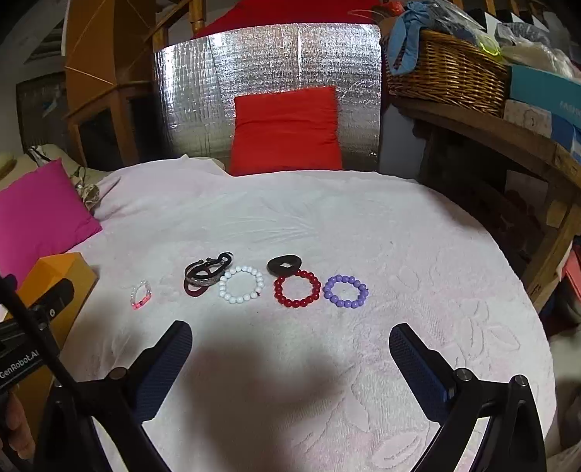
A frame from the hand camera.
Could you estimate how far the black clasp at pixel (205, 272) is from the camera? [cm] approximately 34.0 centimeters
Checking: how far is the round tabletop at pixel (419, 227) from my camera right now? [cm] approximately 41.6 centimeters
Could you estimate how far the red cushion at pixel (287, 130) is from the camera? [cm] approximately 80.6 centimeters
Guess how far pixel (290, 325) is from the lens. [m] approximately 0.261 meters
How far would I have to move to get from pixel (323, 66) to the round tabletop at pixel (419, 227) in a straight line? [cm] approximately 76.2 centimeters
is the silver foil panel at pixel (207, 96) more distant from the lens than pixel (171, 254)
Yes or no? yes
